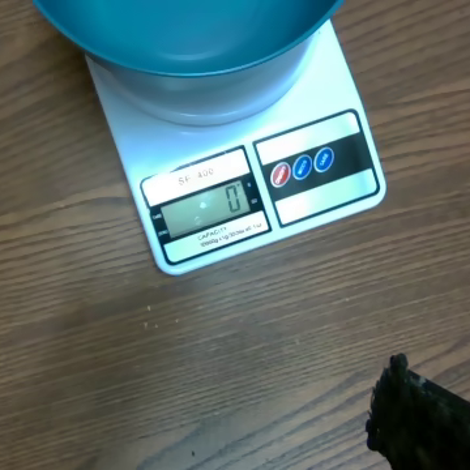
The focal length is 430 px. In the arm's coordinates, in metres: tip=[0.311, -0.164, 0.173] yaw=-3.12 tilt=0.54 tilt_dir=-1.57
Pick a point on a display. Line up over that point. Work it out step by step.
Display: pixel (218, 204)
Where the gripper would land: (174, 313)
Gap right in the image ≈ 0.026 m
Gap up in the image ≈ 0.067 m
Image right, in the arm's axes = (cos(yaw), sin(yaw)) = (cos(-3.12), sin(-3.12)) = (-1.000, -0.022)
Image up, in the arm's axes = (-sin(yaw), cos(yaw)) = (0.022, -1.000)
Move = gap right × image right + gap up × image up = 0.026 × (-1.000, -0.022) + 0.067 × (0.022, -1.000) = (-0.025, -0.068) m
New position = tip + move = (0.311, -0.164) + (-0.025, -0.068) = (0.286, -0.232) m
Distance to move = √((-0.025)² + (-0.068)²) = 0.072 m
Already lined up (within 0.02 m)? 0.072 ≥ 0.02, so no
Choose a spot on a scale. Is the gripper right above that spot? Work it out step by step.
Scale: pixel (255, 178)
Where the gripper would land: (174, 313)
Gap right in the image ≈ 0.049 m
Gap up in the image ≈ 0.084 m
Image right, in the arm's axes = (cos(yaw), sin(yaw)) = (cos(-3.12), sin(-3.12)) = (-1.000, -0.022)
Image up, in the arm's axes = (-sin(yaw), cos(yaw)) = (0.022, -1.000)
Move = gap right × image right + gap up × image up = 0.049 × (-1.000, -0.022) + 0.084 × (0.022, -1.000) = (-0.047, -0.085) m
New position = tip + move = (0.311, -0.164) + (-0.047, -0.085) = (0.264, -0.249) m
Distance to move = √((-0.047)² + (-0.085)²) = 0.097 m
Lined up (within 0.02 m)? 0.097 ≥ 0.02, so no
